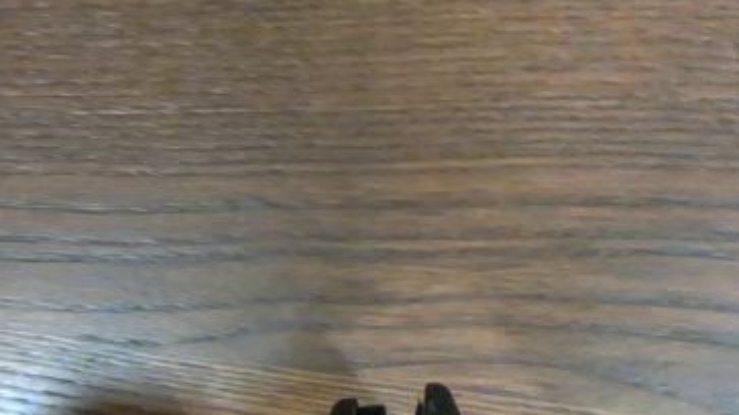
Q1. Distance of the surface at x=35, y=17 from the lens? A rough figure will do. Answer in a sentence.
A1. Looking through the camera, the surface at x=35, y=17 is about 13 centimeters away.

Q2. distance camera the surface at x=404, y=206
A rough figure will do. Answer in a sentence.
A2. The surface at x=404, y=206 has a depth from the camera of 12 centimeters.

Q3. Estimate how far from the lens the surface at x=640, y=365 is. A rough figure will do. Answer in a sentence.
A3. As far as I can tell, the surface at x=640, y=365 is 11 centimeters from the camera.

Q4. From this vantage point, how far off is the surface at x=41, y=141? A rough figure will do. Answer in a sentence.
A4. Along the camera's viewing axis, the surface at x=41, y=141 is 13 centimeters out.

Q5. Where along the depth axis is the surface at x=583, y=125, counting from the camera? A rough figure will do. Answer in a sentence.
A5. Looking through the camera, the surface at x=583, y=125 is about 11 centimeters away.

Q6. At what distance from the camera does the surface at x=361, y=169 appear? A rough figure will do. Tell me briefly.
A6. The scene depth at the surface at x=361, y=169 is 12 centimeters.

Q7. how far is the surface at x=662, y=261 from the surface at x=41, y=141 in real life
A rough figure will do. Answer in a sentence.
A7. The surface at x=41, y=141 and the surface at x=662, y=261 sit about 12 centimeters from each other.

